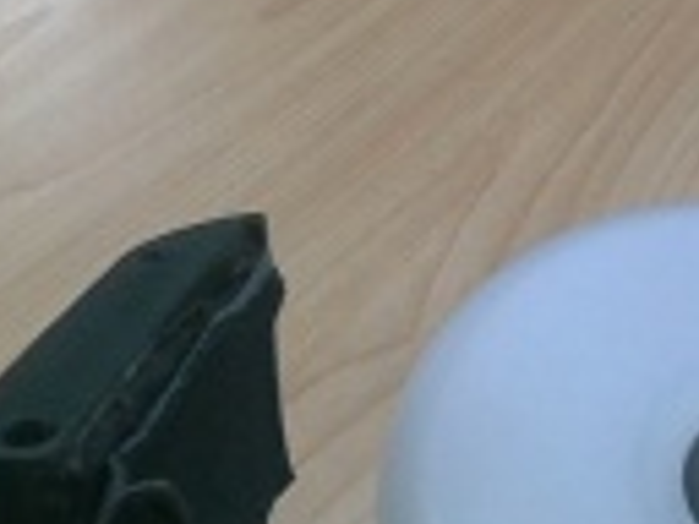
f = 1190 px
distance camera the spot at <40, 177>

Around 31.8 centimetres.

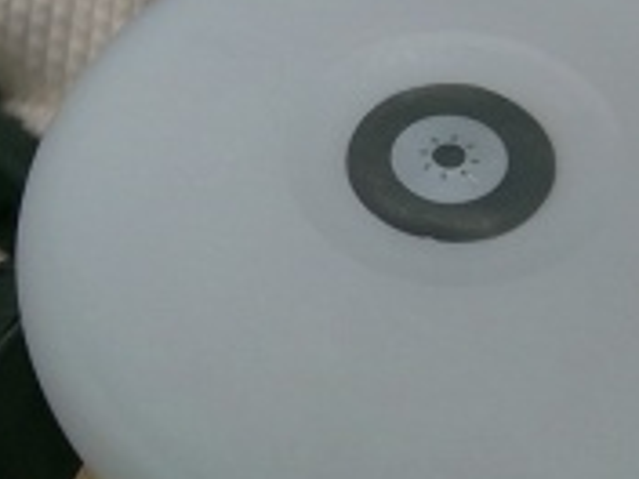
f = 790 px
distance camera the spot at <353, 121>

Around 6.9 centimetres.

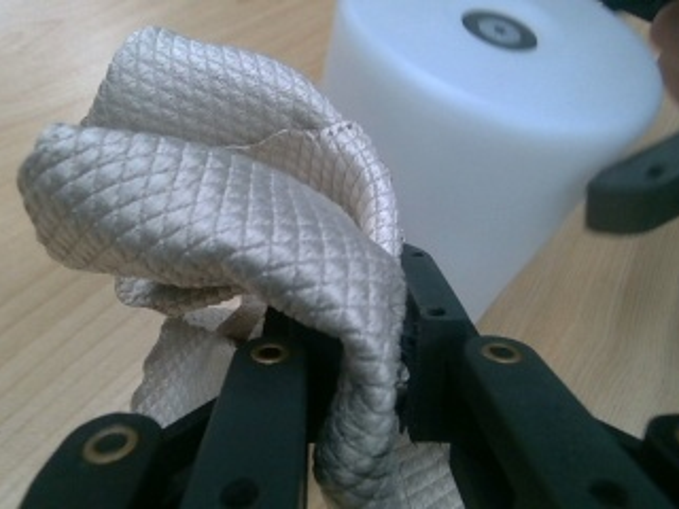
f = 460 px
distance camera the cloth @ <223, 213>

Around 6.1 centimetres.

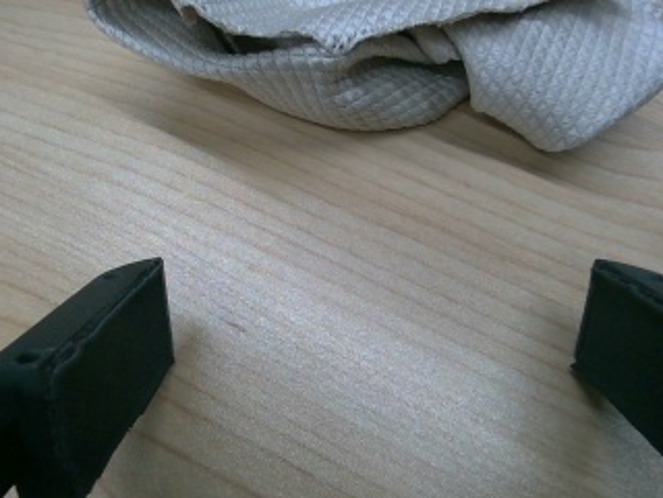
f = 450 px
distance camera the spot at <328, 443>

Around 8.9 centimetres.

